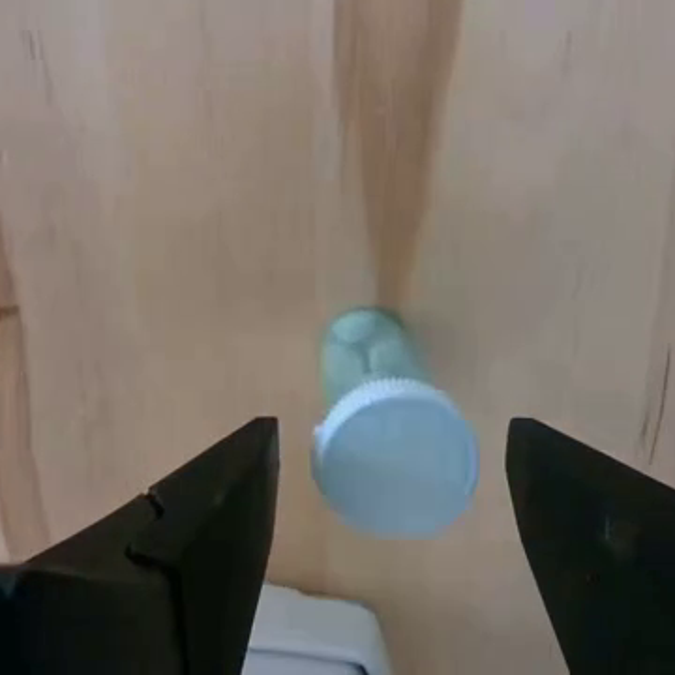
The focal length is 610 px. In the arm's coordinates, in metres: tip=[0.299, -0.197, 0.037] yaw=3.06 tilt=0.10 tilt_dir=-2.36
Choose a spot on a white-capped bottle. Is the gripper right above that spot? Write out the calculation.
White-capped bottle: at (392, 447)
Spot straight below the gripper: (404, 447)
Error right in the image ≈ -0.005 m
Error up in the image ≈ 0.012 m
Image right, in the arm's axes = (cos(yaw), sin(yaw)) = (cos(3.06), sin(3.06)) = (-0.997, 0.082)
Image up, in the arm's axes = (-sin(yaw), cos(yaw)) = (-0.082, -0.997)
Move = error right × image right + error up × image up = -0.005 × (-0.997, 0.082) + 0.012 × (-0.082, -0.997) = (0.004, -0.012) m
Target = tip + move = (0.299, -0.197) + (0.004, -0.012) = (0.303, -0.209) m
Distance to move = √(0.004² + (-0.012)²) = 0.013 m
Lined up (within 0.02 m)? 0.013 < 0.02, so yes
